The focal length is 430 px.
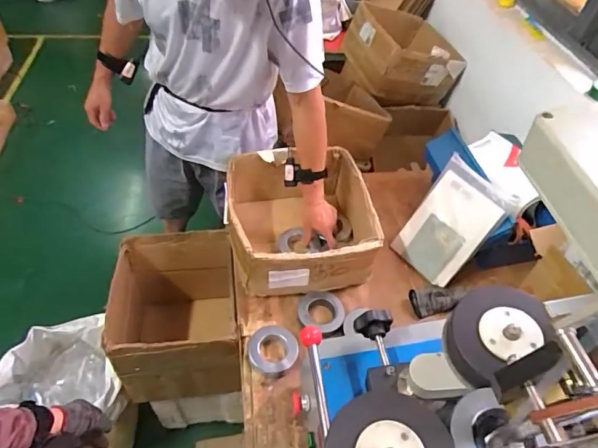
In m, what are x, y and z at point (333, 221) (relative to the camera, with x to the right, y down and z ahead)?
(0.087, -0.007, 1.081)

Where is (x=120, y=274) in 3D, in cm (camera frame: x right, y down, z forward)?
(-44.9, 12.6, 106.9)

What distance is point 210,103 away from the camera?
1.02m

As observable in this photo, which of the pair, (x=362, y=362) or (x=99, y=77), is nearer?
(x=362, y=362)

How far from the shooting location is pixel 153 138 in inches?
47.85

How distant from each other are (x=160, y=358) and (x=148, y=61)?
2.386 feet

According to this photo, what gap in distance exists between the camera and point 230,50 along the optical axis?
907 mm

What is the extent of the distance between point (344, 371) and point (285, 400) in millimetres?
196

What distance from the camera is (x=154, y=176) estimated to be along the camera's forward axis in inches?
52.22

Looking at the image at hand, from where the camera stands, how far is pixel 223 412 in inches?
50.53

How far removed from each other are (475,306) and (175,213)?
1.20m

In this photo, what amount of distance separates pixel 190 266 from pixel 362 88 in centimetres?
86.6

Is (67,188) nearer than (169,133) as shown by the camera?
No

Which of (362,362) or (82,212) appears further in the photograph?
(82,212)

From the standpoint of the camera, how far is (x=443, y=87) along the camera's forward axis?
4.954 ft

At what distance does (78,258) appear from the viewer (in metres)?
1.93

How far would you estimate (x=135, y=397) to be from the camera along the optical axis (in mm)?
1120

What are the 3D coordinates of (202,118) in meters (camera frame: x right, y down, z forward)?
(-0.241, -0.264, 1.065)

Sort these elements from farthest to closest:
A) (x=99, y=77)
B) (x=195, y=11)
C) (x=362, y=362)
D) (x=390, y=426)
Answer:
(x=99, y=77) → (x=195, y=11) → (x=362, y=362) → (x=390, y=426)

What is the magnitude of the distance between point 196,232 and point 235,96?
36.1 cm

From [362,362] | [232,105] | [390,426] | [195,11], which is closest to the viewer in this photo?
[390,426]

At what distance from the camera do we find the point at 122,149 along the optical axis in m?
2.24

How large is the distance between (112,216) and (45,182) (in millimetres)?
401
